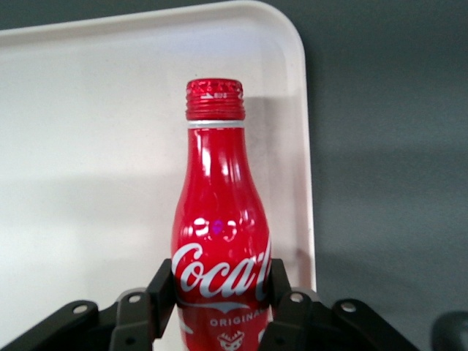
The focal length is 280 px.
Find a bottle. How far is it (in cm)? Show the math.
Location: (220, 246)
Endpoints: (175, 214), (264, 214)
Size in pixels = 264 − 175 = 89 px
Physical size ≈ 4.3 cm
Distance = focal length × physical size ÷ size in pixels = 280 × 4.3 ÷ 89 = 13.5 cm
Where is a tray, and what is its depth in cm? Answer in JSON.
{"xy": [93, 123], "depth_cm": 18.9}
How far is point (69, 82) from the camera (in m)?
0.188
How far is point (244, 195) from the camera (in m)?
0.131
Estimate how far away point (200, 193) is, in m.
0.129
